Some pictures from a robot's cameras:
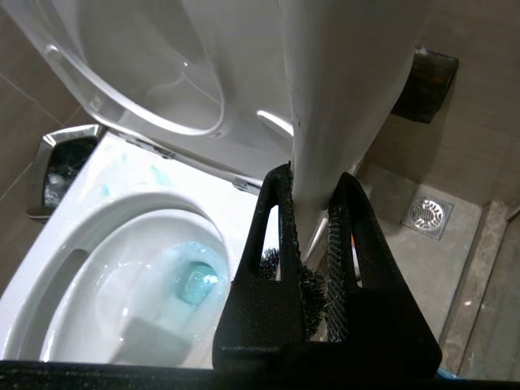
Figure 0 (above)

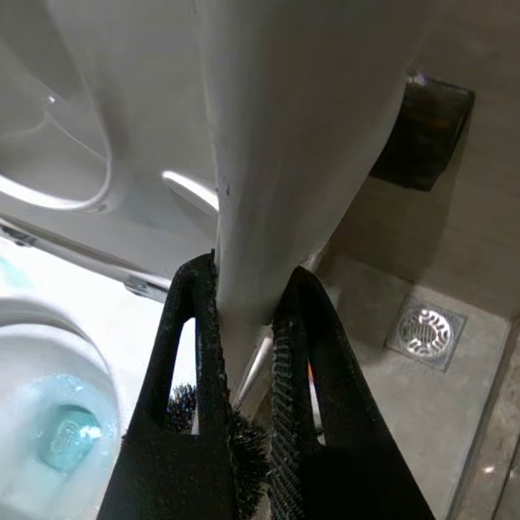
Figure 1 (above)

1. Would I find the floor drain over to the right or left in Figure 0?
right
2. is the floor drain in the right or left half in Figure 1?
right
